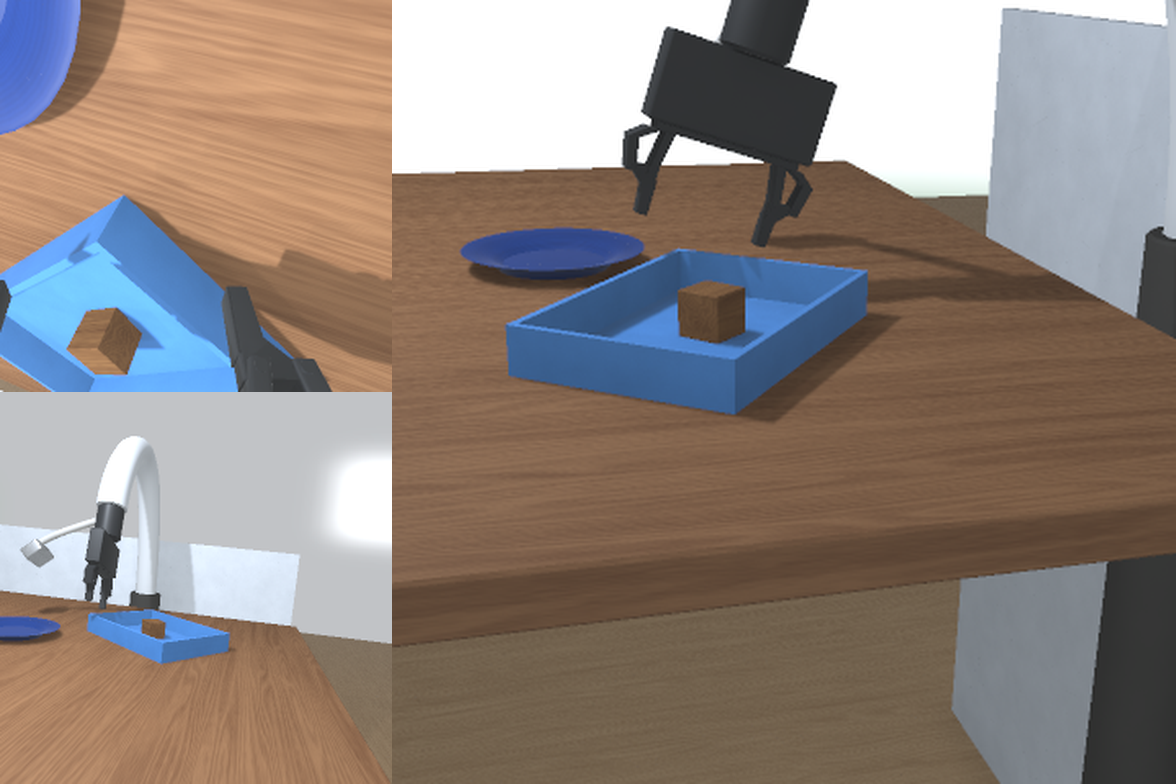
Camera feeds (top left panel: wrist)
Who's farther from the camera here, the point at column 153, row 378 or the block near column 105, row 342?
the point at column 153, row 378
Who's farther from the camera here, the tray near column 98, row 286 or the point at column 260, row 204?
the tray near column 98, row 286
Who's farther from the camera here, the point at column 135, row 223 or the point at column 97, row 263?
the point at column 97, row 263
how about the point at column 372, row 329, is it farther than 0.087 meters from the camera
yes
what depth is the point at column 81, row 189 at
0.174 meters
